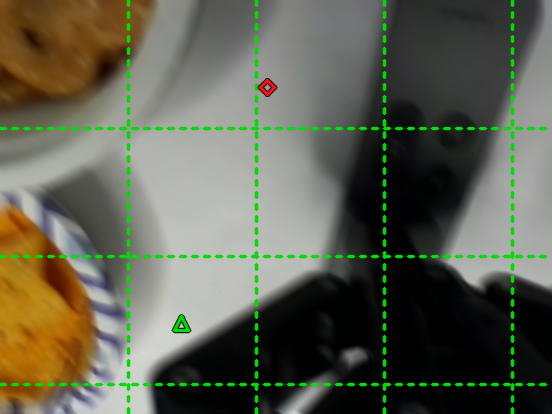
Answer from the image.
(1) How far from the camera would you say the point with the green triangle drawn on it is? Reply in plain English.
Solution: Depth: 21.4 cm.
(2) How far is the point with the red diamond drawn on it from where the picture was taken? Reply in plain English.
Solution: Looks like 15.6 cm.
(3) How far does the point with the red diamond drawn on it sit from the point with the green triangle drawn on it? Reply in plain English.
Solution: About 12.5 cm, straight-line.
